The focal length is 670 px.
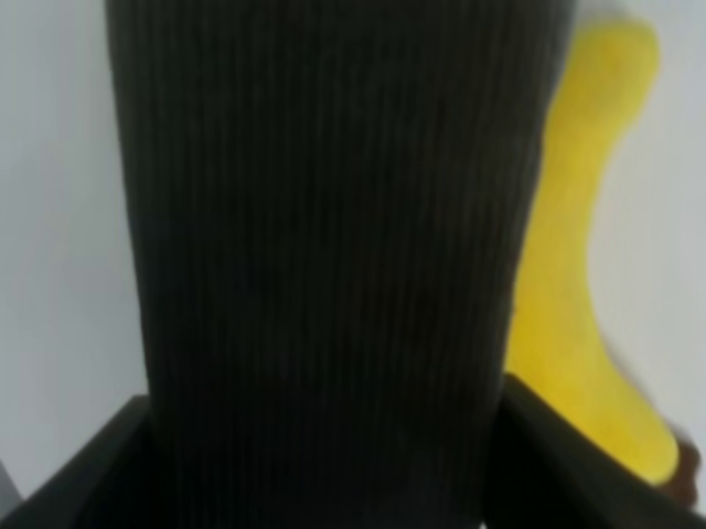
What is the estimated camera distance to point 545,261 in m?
0.221

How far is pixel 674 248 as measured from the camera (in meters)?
0.261

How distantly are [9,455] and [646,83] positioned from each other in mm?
272

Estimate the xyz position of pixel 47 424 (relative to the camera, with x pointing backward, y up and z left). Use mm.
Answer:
(-250, -53, 114)

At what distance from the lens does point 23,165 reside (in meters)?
0.244

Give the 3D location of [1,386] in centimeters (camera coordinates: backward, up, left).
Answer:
(-24.8, -3.9, 13.0)

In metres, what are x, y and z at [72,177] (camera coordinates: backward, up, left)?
(-0.245, 0.036, 0.103)

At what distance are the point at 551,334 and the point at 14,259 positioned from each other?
0.624ft

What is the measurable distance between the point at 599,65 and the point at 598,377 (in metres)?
0.112

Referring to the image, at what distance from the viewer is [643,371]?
0.859 ft

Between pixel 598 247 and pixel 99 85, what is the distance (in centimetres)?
19.3

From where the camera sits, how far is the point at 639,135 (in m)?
0.257

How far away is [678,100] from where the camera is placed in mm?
258

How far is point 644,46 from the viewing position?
0.253m

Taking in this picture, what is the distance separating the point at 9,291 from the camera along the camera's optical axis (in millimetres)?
246

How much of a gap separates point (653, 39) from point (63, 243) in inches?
9.06

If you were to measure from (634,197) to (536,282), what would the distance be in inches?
2.68

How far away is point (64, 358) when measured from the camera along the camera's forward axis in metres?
0.249
